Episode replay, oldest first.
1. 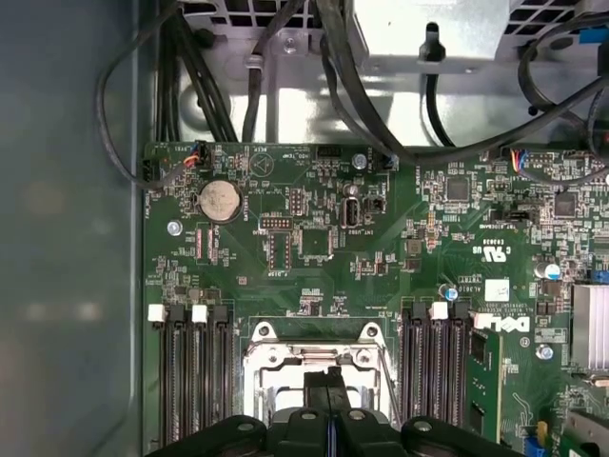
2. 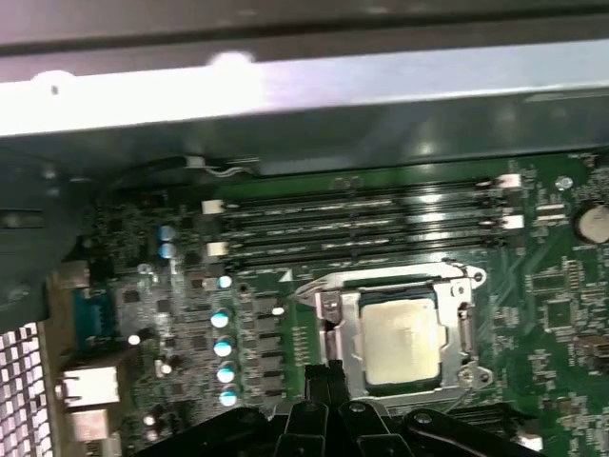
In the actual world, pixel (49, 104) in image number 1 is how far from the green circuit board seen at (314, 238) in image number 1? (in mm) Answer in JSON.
{"result_mm": 124}

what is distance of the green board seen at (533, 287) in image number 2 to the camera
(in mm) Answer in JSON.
{"result_mm": 206}

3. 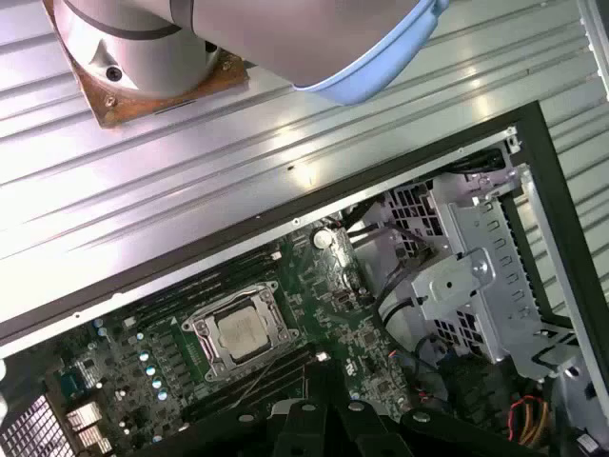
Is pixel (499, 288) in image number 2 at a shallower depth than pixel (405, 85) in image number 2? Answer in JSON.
{"result": false}

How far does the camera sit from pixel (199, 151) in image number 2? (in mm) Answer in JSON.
{"result_mm": 138}

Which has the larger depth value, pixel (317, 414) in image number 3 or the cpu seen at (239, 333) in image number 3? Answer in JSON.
{"result": "cpu seen at (239, 333) in image number 3"}

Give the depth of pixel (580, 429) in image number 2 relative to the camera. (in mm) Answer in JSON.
{"result_mm": 210}

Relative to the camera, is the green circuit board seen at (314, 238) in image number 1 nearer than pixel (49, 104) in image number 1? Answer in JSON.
{"result": false}

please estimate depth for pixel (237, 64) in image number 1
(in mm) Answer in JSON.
{"result_mm": 211}

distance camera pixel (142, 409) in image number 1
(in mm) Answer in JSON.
{"result_mm": 193}

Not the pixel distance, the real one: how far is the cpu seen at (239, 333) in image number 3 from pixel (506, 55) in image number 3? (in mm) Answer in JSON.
{"result_mm": 405}

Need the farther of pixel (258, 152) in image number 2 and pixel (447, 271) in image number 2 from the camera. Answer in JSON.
{"result": "pixel (447, 271) in image number 2"}

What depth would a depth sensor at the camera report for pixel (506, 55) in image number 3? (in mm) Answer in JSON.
{"result_mm": 400}

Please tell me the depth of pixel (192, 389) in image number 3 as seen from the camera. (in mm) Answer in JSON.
{"result_mm": 363}

